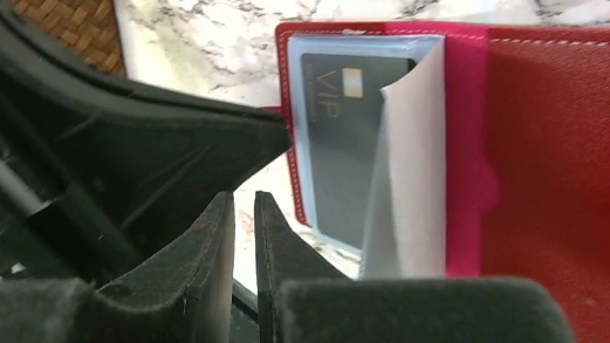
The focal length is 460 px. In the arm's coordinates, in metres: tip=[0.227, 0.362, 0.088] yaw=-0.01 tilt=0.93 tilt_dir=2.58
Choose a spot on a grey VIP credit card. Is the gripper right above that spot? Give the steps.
Grey VIP credit card: at (342, 84)
Spot straight below the gripper: (356, 148)
Gap right in the image ≈ -0.008 m
Gap up in the image ≈ 0.025 m
Image right, in the arm's axes = (cos(yaw), sin(yaw)) = (cos(-0.01), sin(-0.01)) = (1.000, -0.010)
Image up, in the arm's axes = (-sin(yaw), cos(yaw)) = (0.010, 1.000)
Move = gap right × image right + gap up × image up = -0.008 × (1.000, -0.010) + 0.025 × (0.010, 1.000) = (-0.008, 0.025) m
Goal = tip + move = (0.227, 0.362) + (-0.008, 0.025) = (0.219, 0.387) m
Length of the move = √((-0.008)² + 0.025²) = 0.026 m
Lined up (within 0.02 m)? 0.026 ≥ 0.02, so no
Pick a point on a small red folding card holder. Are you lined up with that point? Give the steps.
Small red folding card holder: at (539, 97)
Spot straight below the gripper: (356, 148)
Gap right in the image ≈ 0.059 m
Gap up in the image ≈ 0.036 m
Image right, in the arm's axes = (cos(yaw), sin(yaw)) = (cos(-0.01), sin(-0.01)) = (1.000, -0.010)
Image up, in the arm's axes = (-sin(yaw), cos(yaw)) = (0.010, 1.000)
Move = gap right × image right + gap up × image up = 0.059 × (1.000, -0.010) + 0.036 × (0.010, 1.000) = (0.059, 0.035) m
Goal = tip + move = (0.227, 0.362) + (0.059, 0.035) = (0.286, 0.397) m
Length of the move = √(0.059² + 0.035²) = 0.069 m
Lined up (within 0.02 m)? 0.069 ≥ 0.02, so no
